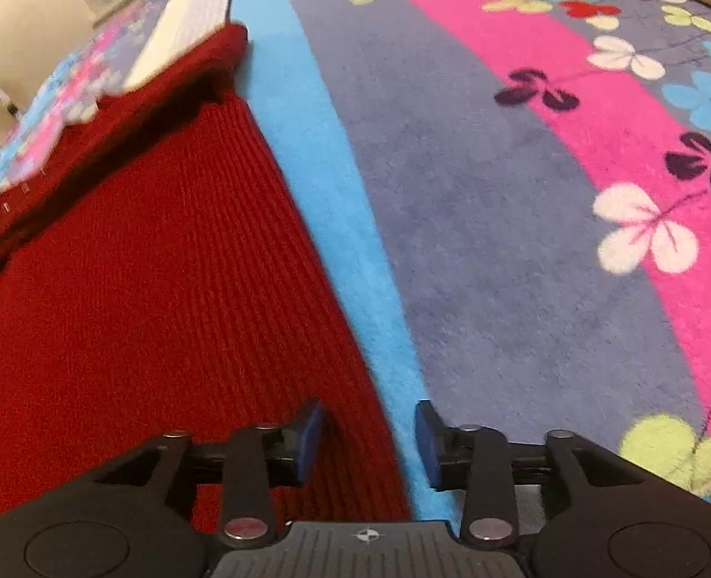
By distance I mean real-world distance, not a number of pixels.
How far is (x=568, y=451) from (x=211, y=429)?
0.15 m

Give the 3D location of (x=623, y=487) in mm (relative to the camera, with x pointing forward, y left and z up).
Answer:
(57, -49, -36)

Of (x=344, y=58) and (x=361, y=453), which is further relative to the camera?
(x=344, y=58)

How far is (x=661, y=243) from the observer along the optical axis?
170 millimetres

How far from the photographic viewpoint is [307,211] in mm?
247

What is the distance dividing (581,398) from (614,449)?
2.8cm

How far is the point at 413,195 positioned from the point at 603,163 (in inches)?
4.56

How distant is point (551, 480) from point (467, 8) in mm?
439

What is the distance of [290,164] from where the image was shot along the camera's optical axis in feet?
0.91

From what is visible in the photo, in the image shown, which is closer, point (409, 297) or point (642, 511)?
point (642, 511)

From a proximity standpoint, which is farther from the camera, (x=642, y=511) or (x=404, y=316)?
(x=404, y=316)

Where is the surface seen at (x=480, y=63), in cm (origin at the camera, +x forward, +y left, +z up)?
(28.1, -9.6, 17.9)

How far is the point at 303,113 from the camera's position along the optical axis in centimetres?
30.6

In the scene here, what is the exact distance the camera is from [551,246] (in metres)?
0.19

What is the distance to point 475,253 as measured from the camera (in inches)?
7.78

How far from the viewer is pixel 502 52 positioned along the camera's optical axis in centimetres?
28.4

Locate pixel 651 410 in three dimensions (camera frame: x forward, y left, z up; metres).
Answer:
(0.140, -0.128, -0.051)

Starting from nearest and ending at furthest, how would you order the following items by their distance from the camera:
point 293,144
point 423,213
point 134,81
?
point 423,213 < point 293,144 < point 134,81

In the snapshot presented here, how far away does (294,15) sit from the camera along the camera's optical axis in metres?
0.46

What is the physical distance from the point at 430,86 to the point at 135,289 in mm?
253

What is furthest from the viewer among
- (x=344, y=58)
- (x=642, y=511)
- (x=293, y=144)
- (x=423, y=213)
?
(x=344, y=58)

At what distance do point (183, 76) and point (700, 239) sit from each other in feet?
1.34

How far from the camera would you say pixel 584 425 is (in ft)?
0.48
